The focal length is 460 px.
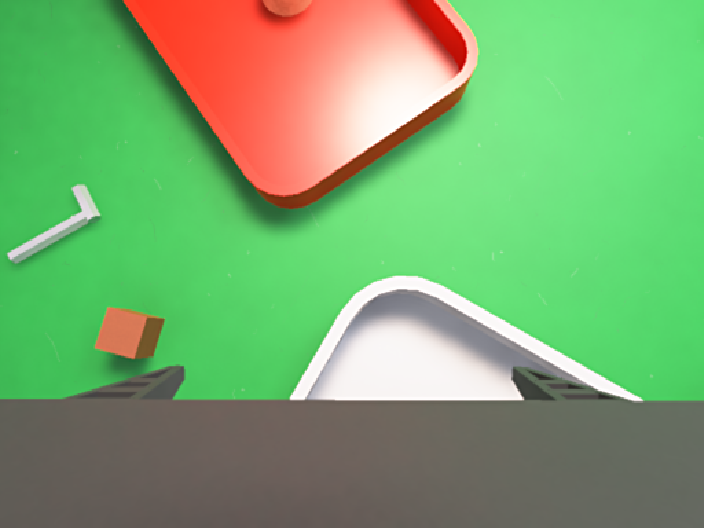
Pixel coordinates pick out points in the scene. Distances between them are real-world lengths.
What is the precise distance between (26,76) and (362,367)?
0.936ft

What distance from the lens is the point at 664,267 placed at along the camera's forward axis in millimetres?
268

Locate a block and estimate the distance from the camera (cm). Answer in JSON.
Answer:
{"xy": [129, 333], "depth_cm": 24.9}

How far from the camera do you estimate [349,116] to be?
0.285 meters

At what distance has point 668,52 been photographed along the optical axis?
0.289 m

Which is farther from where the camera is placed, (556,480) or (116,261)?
(116,261)

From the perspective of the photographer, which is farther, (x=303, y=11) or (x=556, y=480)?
(x=303, y=11)

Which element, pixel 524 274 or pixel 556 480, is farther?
pixel 524 274

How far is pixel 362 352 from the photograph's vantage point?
0.863 ft

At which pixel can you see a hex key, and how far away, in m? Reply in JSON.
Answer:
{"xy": [61, 228], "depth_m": 0.275}

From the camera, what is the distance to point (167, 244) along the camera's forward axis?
0.279 metres

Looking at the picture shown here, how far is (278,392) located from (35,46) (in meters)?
0.276

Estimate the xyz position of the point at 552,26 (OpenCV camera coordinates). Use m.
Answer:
(0.128, -0.151, 0.294)

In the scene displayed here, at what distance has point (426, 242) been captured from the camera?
0.902 ft

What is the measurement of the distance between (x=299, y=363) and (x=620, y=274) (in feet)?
0.637

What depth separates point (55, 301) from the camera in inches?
10.86

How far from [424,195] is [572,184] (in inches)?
3.52

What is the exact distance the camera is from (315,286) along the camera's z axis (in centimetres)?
27.3

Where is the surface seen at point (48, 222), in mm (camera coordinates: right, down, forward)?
(-187, -26, 284)
